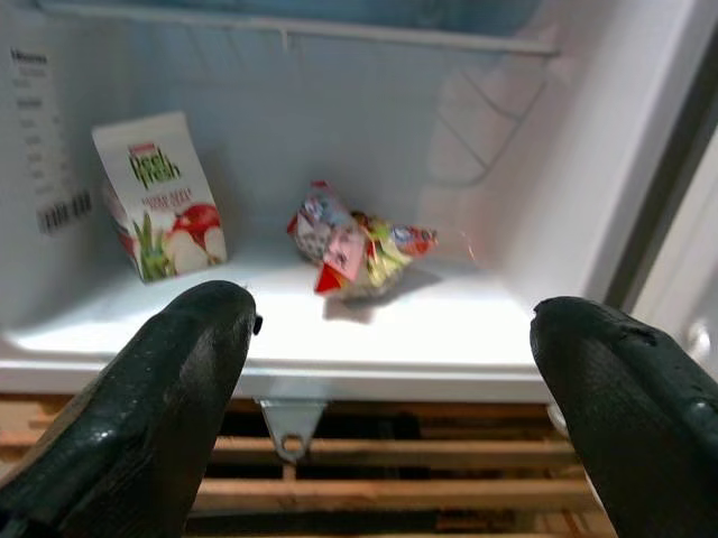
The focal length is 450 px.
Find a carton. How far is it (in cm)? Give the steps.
Position in the image: (164, 197)
Opposite edges: (134, 119), (185, 274)
Apparent size = √((185 - 134)² + (274 - 119)²) = 163 px
Actual size ≈ 11.8 cm
Depth = focal length × actual size / apparent size = 450 × 11.8 / 163 = 32.6 cm
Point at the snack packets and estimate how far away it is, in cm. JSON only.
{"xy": [359, 251], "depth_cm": 32.5}
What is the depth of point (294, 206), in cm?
43.5
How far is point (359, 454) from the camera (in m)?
0.28
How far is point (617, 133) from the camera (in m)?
0.25
